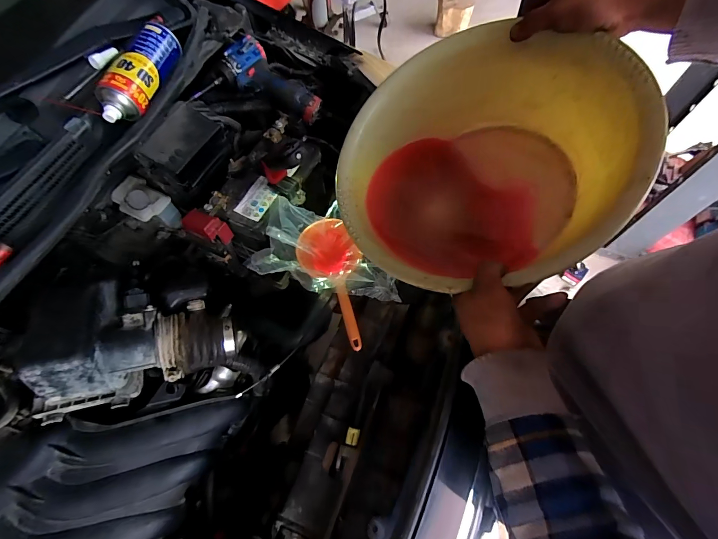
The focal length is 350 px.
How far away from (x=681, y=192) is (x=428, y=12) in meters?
1.901

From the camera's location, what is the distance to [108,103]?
0.522 meters

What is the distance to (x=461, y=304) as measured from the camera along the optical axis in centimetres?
37.3

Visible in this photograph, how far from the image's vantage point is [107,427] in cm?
48.9

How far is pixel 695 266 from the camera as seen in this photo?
25.2 centimetres

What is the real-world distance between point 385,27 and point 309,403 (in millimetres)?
2281

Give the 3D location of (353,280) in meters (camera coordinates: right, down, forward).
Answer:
(-0.007, 0.017, 0.505)

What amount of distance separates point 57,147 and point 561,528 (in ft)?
2.417

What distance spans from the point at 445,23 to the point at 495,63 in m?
1.977

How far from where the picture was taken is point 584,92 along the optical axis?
43.5cm

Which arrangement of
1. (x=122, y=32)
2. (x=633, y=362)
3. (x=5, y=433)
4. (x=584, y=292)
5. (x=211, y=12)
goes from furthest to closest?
(x=211, y=12) → (x=122, y=32) → (x=5, y=433) → (x=584, y=292) → (x=633, y=362)

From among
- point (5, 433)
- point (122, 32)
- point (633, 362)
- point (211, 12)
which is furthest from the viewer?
point (211, 12)

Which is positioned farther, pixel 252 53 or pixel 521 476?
pixel 252 53

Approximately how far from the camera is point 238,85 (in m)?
0.678

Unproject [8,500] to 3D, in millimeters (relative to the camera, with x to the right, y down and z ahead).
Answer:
(-444, 292, 440)

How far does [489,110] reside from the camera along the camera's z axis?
1.771 ft

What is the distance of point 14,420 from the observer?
456 mm

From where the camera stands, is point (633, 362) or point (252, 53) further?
point (252, 53)

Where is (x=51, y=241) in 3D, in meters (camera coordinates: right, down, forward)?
(-0.418, -0.039, 0.472)

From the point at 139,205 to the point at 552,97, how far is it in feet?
2.230

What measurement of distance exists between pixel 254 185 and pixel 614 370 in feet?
1.974

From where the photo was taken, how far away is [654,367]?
0.770ft

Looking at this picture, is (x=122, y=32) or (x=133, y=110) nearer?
(x=133, y=110)
